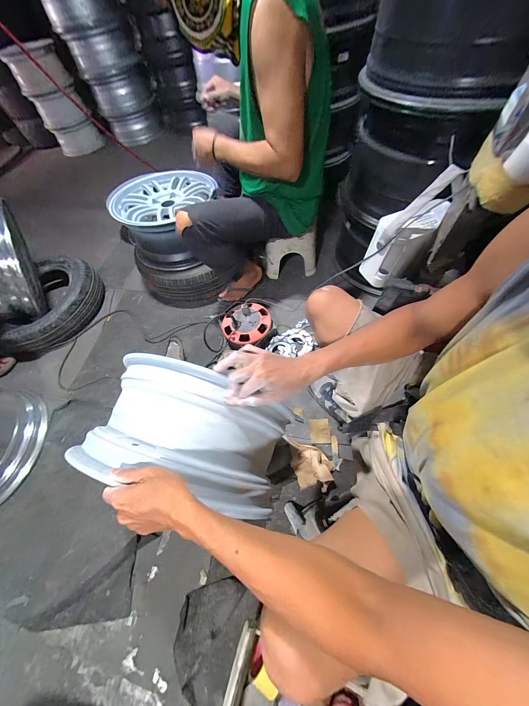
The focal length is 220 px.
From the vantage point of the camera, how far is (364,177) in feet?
2.334

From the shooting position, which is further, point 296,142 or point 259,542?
point 296,142

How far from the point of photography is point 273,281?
108.5cm

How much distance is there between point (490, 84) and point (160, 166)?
214.9cm

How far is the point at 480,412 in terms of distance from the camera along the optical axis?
0.217 meters

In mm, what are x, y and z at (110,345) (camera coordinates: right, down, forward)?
(-687, -33, 1002)

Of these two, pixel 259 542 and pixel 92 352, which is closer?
pixel 259 542

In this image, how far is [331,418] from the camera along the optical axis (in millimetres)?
778

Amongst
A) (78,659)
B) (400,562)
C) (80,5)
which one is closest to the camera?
(400,562)

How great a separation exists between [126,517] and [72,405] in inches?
32.09

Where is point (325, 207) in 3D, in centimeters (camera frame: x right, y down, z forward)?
(30.9, -73.7, 113.9)

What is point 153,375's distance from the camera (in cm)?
43.1

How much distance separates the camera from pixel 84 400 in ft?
2.915

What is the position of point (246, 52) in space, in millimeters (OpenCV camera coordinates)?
(-40, -646, 484)

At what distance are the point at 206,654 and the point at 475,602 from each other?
0.622 m

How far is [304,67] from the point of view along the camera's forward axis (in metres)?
0.514

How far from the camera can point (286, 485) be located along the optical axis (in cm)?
68.5

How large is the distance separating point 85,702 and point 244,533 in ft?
2.501

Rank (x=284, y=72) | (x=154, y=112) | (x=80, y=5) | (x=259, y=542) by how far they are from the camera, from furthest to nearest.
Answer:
(x=154, y=112) → (x=80, y=5) → (x=284, y=72) → (x=259, y=542)

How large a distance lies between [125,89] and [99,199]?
656 millimetres

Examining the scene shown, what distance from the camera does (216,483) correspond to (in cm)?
37.8

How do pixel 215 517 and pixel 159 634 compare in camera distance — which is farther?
pixel 159 634

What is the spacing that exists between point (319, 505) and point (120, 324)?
1080 millimetres
